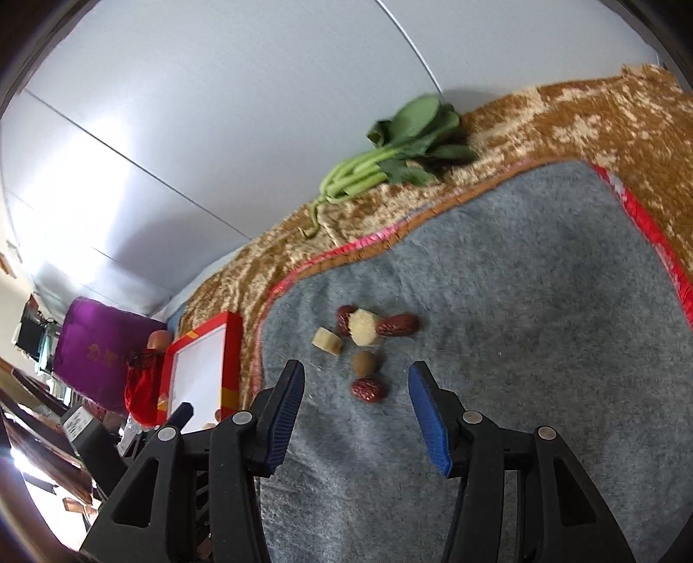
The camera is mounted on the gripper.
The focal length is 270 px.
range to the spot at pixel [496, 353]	16 centimeters.
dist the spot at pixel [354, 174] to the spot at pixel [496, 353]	24 centimeters.
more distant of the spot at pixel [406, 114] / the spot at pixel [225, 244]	The spot at pixel [225, 244].
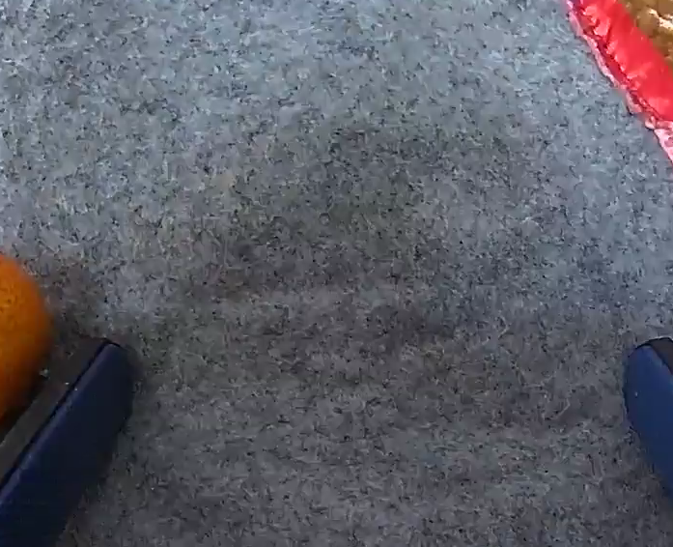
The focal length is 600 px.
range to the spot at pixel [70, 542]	9 centimeters.
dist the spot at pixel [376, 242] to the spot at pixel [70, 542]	8 centimeters.
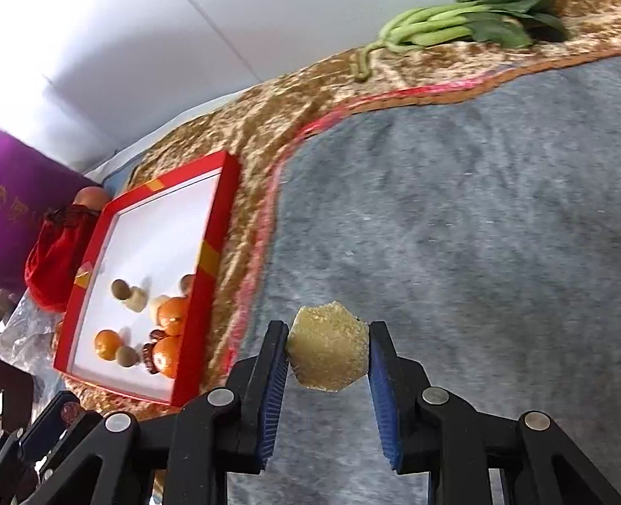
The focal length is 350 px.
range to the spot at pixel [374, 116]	27 centimeters.
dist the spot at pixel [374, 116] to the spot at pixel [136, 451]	28 centimeters.
